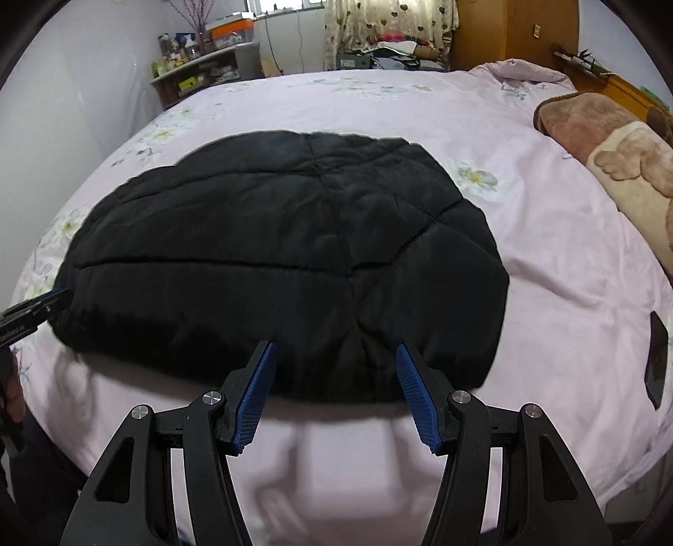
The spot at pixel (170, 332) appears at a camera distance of 5.5 inches.
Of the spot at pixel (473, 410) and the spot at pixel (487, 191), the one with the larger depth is the spot at pixel (487, 191).
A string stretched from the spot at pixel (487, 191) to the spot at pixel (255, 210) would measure 11.7 inches.
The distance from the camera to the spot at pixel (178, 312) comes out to 5.5 inches.
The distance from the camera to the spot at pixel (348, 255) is 6.0 inches.
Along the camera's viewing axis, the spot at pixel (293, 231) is 5.9 inches out.
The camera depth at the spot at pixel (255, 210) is 6.1 inches.
